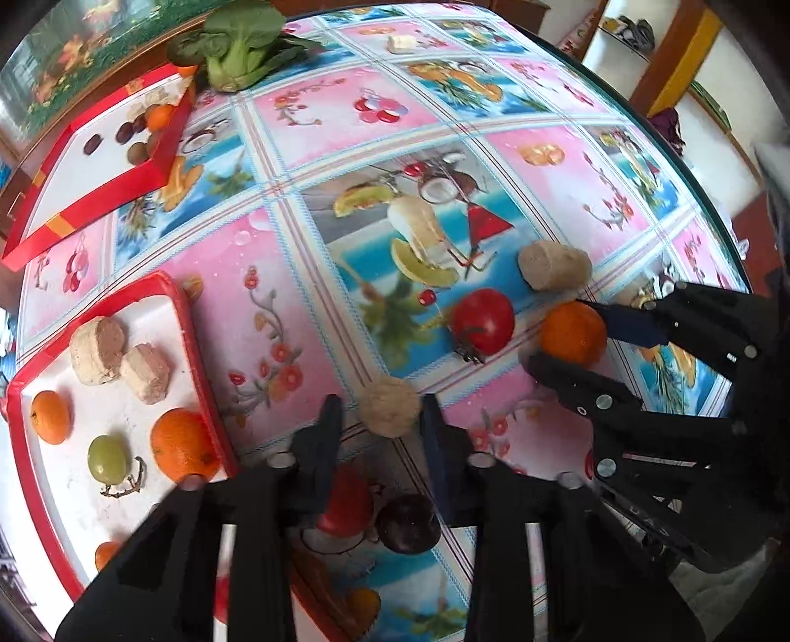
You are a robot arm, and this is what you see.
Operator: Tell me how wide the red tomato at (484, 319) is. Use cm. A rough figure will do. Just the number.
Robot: 3
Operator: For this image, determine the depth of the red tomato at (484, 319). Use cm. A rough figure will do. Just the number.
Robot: 13
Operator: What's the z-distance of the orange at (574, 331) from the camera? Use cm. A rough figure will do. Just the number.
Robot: 12
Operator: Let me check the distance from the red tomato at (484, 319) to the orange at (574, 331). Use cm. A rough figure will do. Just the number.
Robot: 5
